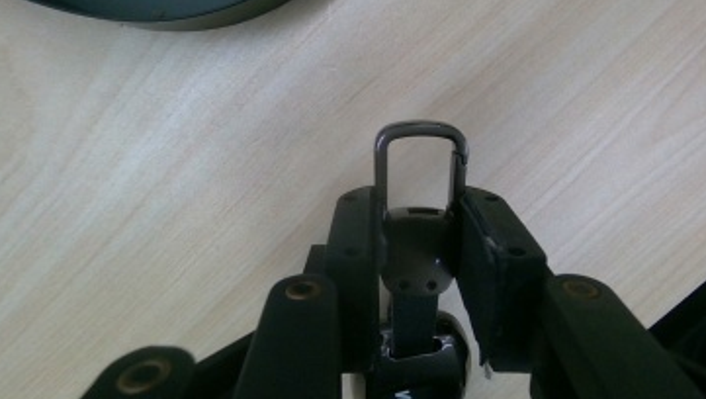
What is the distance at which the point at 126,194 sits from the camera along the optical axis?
0.508ft

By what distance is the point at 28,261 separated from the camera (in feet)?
0.524

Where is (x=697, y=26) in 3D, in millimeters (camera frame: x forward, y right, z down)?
(149, 129, -65)

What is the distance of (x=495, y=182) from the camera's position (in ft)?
0.530

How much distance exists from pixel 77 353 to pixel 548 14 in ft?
0.718

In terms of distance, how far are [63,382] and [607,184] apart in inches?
9.09

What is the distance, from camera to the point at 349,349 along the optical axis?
0.077 metres

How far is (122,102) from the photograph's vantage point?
14.6 cm

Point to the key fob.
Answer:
(415, 284)

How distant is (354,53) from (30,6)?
10.3cm

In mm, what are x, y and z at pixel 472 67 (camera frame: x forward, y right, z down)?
(149, 43, -48)

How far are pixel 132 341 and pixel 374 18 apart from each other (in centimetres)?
15.3

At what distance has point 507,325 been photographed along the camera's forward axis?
76 millimetres

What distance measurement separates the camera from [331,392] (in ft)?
0.168

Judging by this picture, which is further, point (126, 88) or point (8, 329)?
point (8, 329)

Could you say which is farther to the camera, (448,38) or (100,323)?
(100,323)

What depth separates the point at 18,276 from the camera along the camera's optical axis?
16.1 centimetres
